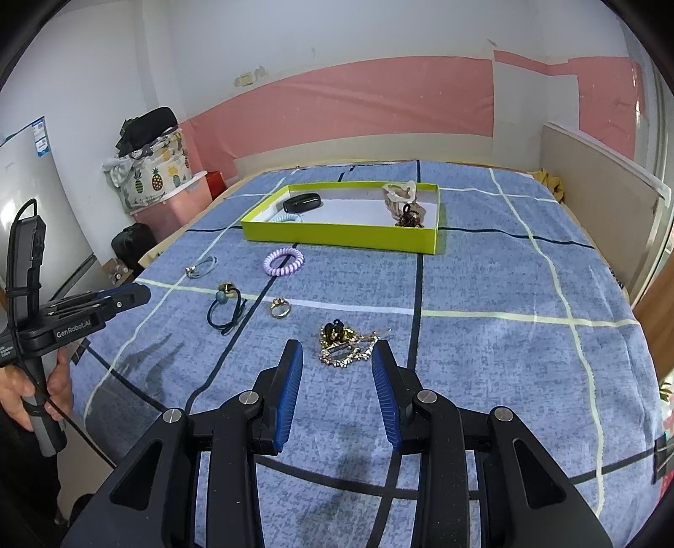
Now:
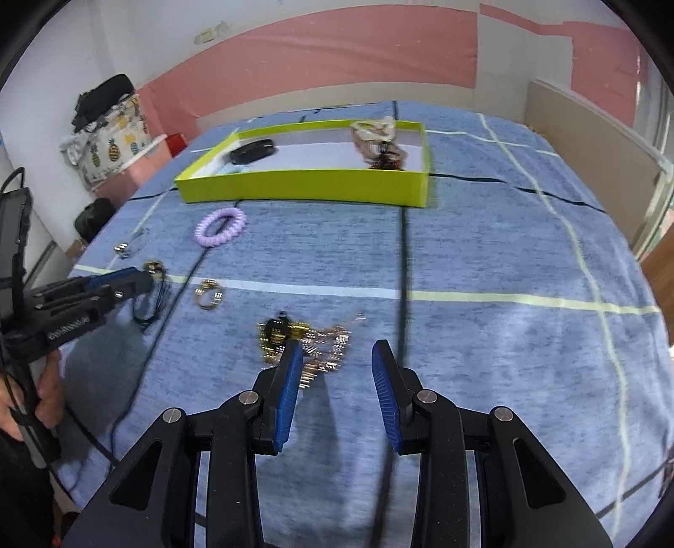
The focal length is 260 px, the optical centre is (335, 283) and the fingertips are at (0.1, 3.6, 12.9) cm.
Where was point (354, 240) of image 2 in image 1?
[384, 276]
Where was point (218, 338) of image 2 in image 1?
[287, 336]
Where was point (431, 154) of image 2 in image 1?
[444, 210]
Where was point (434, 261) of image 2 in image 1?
[438, 291]
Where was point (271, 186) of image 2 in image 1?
[321, 234]
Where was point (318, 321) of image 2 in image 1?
[359, 327]
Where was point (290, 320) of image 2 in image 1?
[343, 324]
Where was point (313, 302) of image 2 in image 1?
[356, 315]
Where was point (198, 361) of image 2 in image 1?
[271, 350]
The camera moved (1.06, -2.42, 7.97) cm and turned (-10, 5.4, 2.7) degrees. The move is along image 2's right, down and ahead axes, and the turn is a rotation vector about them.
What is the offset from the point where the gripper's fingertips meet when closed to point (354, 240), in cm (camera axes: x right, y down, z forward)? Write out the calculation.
Same point in image 1: (384, 276)
Lens distortion: too large to triangulate
Estimated depth ≈ 18.9 cm
Right of the camera = (x - centre x) * depth / focal length = (354 - 335) * 18.9 / 260 = 1.4 cm
Down from the camera = (y - centre y) * depth / focal length = (240 - 283) * 18.9 / 260 = -3.1 cm
From the fingertips = (right, down, depth) - fingertips = (1.4, -3.1, 18.9) - (0.1, 3.6, 12.9) = (1.3, -6.7, 6.0) cm
Is that point where the fingertips would close? no
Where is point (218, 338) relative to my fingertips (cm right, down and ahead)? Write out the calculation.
Same point in image 1: (287, 336)
Lens distortion: too large to triangulate
Estimated depth ≈ 14.9 cm
Right of the camera ≈ -7.3 cm
Down from the camera ≈ 3.4 cm
From the fingertips = (right, down, depth) - fingertips = (-7.3, 3.4, 14.9) - (0.1, 3.6, 12.9) = (-7.4, -0.2, 2.0) cm
Is that point where the fingertips would close? no
